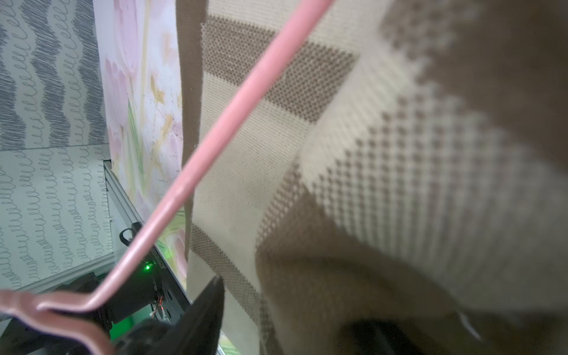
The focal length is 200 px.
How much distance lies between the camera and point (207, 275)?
19.5 centimetres

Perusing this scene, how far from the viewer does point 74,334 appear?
7.3 cm

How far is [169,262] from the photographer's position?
29.1cm

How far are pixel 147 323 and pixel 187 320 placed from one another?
1.00 inches

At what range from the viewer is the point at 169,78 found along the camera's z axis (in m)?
0.199

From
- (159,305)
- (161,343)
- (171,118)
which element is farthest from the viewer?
(159,305)

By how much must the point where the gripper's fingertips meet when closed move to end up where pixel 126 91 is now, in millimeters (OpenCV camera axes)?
(-227, -163, 195)

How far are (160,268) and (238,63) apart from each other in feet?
1.046

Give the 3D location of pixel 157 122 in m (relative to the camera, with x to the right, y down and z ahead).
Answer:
(-0.147, -0.057, 0.236)

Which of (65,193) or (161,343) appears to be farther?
(65,193)

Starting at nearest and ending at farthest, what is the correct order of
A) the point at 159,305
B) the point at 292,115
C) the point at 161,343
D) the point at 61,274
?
the point at 161,343 < the point at 292,115 < the point at 159,305 < the point at 61,274

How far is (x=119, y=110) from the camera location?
1.066ft

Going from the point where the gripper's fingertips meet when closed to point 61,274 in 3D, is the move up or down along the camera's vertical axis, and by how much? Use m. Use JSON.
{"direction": "down", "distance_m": 0.185}

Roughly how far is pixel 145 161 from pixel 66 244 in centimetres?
42.0

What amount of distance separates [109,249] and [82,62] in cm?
45.6

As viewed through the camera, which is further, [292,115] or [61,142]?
[61,142]

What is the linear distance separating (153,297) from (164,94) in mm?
298

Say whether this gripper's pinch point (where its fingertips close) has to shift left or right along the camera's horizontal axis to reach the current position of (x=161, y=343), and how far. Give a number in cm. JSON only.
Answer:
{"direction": "left", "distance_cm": 3.7}

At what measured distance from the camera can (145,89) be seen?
242 millimetres

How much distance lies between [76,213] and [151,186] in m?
0.360

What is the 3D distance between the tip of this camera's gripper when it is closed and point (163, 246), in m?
0.274

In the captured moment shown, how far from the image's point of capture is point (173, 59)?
0.188 meters

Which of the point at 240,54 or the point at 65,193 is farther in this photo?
the point at 65,193

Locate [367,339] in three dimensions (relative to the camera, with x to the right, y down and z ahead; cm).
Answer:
(2.8, 4.9, 6.4)

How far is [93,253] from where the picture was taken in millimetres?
538

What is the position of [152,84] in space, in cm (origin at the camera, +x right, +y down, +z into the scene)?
(-14.6, -9.6, 22.6)

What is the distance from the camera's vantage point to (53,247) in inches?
18.29
